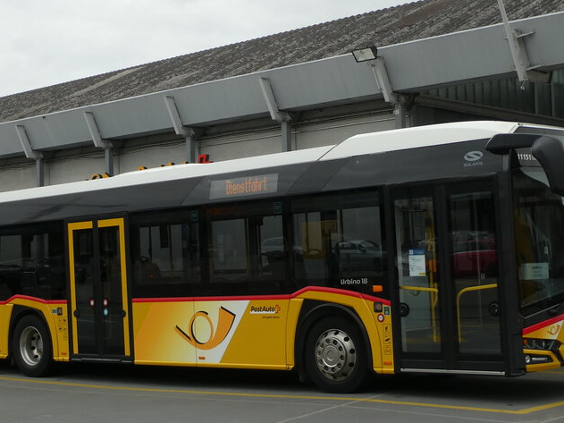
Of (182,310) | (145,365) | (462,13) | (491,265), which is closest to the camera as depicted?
(491,265)

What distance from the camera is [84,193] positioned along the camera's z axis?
16349mm

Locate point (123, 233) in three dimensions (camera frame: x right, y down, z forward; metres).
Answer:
(-2.49, 0.35, 15.62)

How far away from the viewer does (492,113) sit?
21763mm

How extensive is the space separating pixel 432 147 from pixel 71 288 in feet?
22.6

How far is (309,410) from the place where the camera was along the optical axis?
11.8 m

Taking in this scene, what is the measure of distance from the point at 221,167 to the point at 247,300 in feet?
6.84

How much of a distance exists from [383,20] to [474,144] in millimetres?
14770

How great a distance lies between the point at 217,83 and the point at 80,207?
5871mm

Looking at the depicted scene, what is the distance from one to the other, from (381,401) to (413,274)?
159cm

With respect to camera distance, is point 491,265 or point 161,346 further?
point 161,346

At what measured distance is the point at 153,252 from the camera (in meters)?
15.2

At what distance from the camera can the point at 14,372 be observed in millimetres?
18236

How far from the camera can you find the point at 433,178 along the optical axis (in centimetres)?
1232

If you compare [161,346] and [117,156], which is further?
[117,156]

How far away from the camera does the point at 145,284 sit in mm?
15227

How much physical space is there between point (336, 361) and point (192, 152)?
1019cm

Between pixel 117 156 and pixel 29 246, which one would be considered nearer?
pixel 29 246

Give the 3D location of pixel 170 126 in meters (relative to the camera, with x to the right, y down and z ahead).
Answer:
(-2.52, -1.91, 22.36)

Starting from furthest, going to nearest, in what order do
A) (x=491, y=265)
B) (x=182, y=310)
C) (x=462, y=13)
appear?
(x=462, y=13) → (x=182, y=310) → (x=491, y=265)

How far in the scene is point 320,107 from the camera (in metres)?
20.1

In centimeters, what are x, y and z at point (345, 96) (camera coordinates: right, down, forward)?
(122, -223, 1937)

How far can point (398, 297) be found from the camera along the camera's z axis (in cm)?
1248
